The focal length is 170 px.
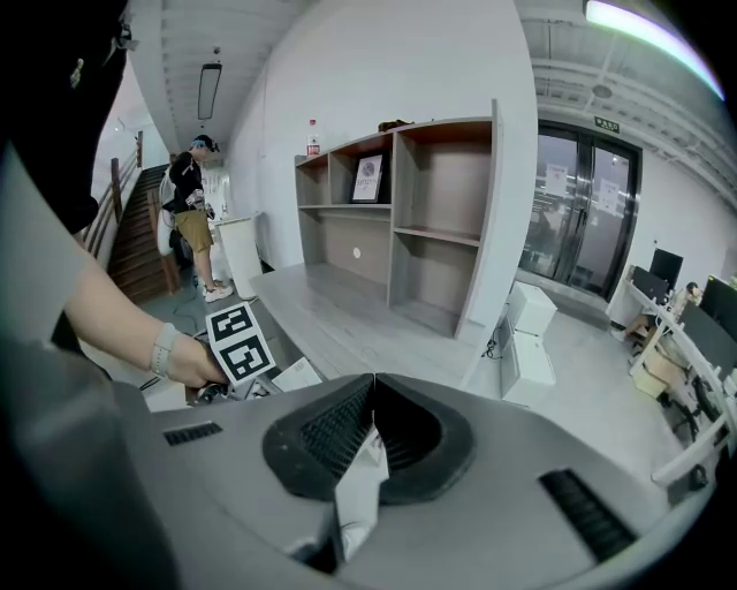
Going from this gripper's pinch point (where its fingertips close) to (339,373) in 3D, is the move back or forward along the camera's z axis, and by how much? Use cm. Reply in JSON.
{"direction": "forward", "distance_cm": 26.4}

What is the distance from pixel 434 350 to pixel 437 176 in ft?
1.68

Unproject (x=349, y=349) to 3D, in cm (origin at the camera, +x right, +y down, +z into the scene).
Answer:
(-5.6, 15.2, 43.7)

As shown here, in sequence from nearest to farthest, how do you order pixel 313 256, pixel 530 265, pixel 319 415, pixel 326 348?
pixel 319 415, pixel 326 348, pixel 313 256, pixel 530 265

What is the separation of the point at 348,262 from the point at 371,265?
0.17m

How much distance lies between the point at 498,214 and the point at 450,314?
1.137ft

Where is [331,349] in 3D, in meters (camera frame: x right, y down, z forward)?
(-0.104, 0.152, 0.435)

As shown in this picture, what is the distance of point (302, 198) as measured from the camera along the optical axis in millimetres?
828

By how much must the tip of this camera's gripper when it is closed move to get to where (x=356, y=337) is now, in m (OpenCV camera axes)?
(-0.034, 0.075, 0.372)

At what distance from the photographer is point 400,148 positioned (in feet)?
1.29

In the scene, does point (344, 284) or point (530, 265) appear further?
point (530, 265)

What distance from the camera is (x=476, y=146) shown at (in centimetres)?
34.9

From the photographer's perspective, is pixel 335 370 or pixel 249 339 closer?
pixel 249 339

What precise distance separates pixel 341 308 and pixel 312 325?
0.406 feet

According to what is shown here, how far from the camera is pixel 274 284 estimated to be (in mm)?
777

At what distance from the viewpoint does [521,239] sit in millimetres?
361

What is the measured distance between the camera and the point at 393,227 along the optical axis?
0.49 meters

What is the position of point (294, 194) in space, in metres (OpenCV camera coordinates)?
(-0.543, -0.690, 1.079)

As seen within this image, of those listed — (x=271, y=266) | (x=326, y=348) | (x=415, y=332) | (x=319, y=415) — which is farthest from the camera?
(x=271, y=266)

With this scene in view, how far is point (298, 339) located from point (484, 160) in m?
0.72

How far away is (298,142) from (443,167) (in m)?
0.99

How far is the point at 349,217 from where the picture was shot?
767mm

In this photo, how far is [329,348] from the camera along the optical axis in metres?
0.44

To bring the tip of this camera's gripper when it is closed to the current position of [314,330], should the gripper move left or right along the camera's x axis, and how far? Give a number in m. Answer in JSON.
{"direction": "left", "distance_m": 0.161}

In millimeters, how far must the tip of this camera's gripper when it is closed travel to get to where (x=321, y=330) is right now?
423

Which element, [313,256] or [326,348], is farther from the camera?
[313,256]

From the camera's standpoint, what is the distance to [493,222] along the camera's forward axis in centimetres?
38.9
